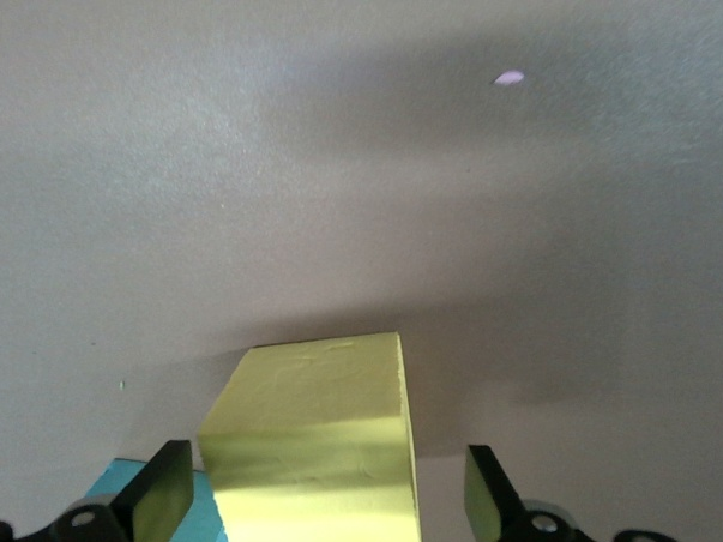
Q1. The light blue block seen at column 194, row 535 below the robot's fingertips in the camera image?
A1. Yep.

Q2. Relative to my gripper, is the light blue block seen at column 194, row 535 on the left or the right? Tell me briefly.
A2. Going by the photo, left.

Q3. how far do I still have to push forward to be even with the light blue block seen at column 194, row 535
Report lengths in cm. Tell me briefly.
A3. The light blue block seen at column 194, row 535: 2.0 cm.

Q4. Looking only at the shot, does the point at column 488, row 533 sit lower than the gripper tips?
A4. Yep.

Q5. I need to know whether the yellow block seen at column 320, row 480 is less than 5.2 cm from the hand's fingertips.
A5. yep

